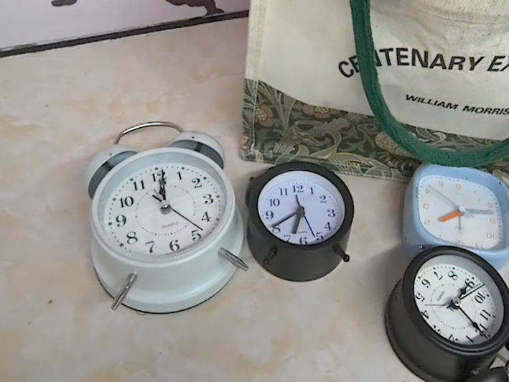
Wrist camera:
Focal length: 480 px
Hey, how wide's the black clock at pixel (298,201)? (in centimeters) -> It's about 8.3 cm across.
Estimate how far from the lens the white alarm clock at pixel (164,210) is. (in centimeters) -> I'd estimate 35.9 cm.
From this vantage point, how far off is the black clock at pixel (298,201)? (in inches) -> 15.6 in from the camera.
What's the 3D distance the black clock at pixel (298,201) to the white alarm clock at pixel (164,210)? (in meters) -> roughly 0.105 m
